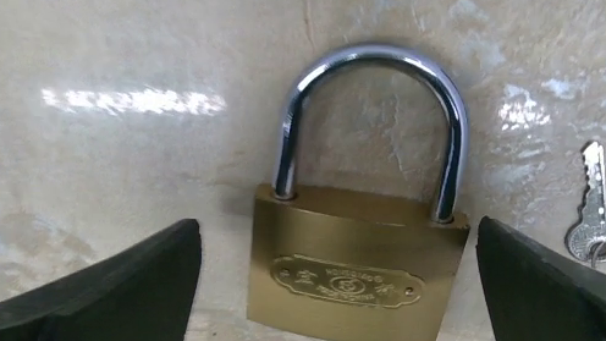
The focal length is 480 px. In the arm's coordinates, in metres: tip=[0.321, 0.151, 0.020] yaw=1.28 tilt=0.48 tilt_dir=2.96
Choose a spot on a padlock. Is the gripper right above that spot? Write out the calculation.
Padlock: pixel (356, 269)
Where the gripper would land: (338, 230)
Error right in the image ≈ 0.006 m
Error up in the image ≈ -0.012 m
Image right, in the arm's axes = (cos(yaw), sin(yaw)) = (cos(1.28), sin(1.28)) = (0.287, 0.958)
Image up, in the arm's axes = (-sin(yaw), cos(yaw)) = (-0.958, 0.287)
Move = error right * image right + error up * image up = 0.006 * (0.287, 0.958) + (-0.012) * (-0.958, 0.287) = (0.013, 0.002) m
New position = tip + move = (0.321, 0.151) + (0.013, 0.002) = (0.334, 0.153) m
Distance to move = sqrt(0.013^2 + 0.002^2) = 0.013 m
Lined up (within 0.02 m)? 0.013 < 0.02, so yes
